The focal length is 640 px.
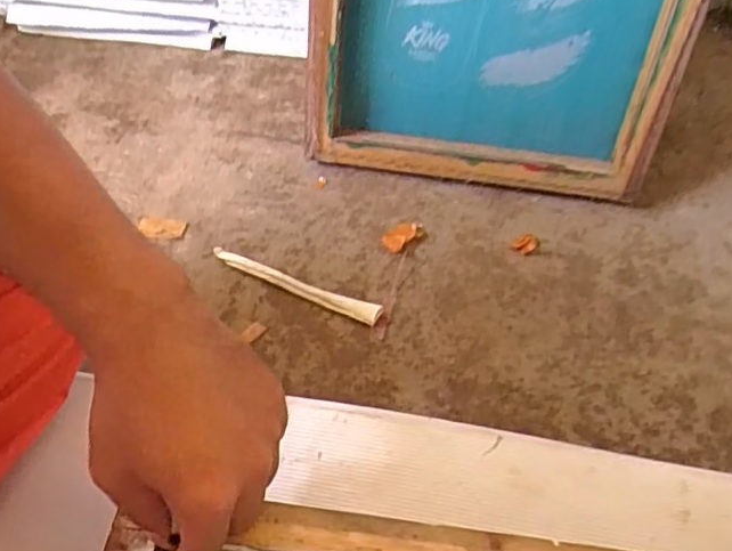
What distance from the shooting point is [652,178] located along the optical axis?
0.680 metres

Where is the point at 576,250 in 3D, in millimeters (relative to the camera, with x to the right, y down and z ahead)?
(209, -25, 638)

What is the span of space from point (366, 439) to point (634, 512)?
0.589 feet

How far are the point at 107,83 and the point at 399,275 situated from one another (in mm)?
450

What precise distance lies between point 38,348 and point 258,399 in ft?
0.549

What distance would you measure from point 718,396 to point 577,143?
0.913ft

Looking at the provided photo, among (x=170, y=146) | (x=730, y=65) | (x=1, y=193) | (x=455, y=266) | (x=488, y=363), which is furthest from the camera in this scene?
(x=730, y=65)

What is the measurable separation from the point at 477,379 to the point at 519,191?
227 millimetres

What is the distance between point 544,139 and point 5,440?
0.547 meters

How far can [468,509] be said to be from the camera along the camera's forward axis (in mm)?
407

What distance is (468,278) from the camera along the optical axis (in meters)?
0.614

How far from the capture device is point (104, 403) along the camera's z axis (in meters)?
0.293

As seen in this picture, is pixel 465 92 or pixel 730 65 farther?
pixel 730 65

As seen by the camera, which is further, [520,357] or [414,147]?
[414,147]

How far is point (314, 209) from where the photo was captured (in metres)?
0.662

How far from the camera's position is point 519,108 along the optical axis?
654mm

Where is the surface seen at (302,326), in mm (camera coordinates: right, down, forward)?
(-57, 46, 575)

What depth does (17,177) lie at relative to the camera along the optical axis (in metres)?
0.286

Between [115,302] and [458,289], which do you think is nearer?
[115,302]

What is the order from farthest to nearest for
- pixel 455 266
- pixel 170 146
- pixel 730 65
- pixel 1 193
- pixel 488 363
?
pixel 730 65
pixel 170 146
pixel 455 266
pixel 488 363
pixel 1 193

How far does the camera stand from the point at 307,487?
0.415 m

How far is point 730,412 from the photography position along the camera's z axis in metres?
0.529

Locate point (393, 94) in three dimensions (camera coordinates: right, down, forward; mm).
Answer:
(29, -190, 679)
